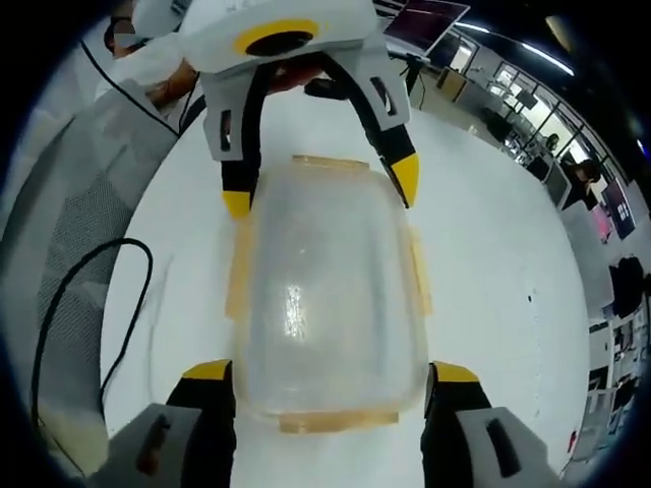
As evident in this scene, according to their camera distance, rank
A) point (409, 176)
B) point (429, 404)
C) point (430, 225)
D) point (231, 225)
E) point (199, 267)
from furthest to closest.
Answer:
1. point (430, 225)
2. point (231, 225)
3. point (199, 267)
4. point (409, 176)
5. point (429, 404)

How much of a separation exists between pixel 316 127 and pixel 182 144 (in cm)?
21.9

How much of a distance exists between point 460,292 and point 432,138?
0.333 m

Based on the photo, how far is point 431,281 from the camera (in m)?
0.210

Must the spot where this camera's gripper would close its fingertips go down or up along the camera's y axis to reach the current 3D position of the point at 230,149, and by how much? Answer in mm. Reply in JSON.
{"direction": "up", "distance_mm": 130}

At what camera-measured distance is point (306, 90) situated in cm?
35.1

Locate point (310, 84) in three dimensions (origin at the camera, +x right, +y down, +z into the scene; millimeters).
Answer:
(-34, -373, 341)

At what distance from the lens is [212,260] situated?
0.181 metres

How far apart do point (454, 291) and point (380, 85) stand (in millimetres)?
213

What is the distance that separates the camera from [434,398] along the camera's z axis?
0.221 feet

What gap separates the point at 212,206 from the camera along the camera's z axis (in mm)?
205

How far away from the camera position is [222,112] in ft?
0.326

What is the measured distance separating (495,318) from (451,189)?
20.6 centimetres

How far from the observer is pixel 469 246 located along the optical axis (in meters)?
0.243

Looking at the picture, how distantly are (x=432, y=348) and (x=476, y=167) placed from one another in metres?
0.404

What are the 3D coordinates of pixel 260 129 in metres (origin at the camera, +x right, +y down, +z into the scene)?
(-0.102, -0.203, 0.276)

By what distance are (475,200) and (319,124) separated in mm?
292

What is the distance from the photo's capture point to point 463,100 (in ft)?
8.010

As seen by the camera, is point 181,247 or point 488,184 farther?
point 488,184

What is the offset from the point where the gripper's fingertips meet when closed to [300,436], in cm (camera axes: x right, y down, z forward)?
(-3.3, 8.9, 0.2)

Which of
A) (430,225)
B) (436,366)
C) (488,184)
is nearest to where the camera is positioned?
(436,366)

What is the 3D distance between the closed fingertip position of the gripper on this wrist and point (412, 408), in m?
0.108

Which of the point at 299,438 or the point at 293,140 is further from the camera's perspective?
the point at 293,140

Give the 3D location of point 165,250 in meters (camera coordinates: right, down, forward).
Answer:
(-0.167, -0.010, 0.176)

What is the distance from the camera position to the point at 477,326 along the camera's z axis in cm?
19.6

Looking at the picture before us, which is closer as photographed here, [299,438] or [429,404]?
[429,404]

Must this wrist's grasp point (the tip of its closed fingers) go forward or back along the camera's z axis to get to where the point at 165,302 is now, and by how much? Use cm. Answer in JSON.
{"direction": "forward", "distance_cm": 2.8}
